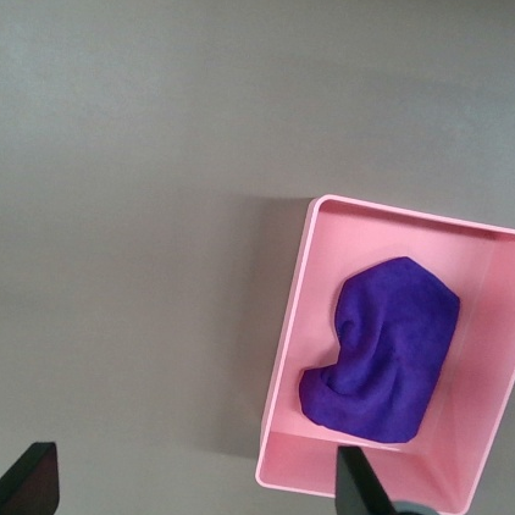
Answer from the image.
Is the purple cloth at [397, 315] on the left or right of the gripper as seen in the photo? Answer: Right.
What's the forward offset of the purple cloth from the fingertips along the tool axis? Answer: Around 39.3 cm.
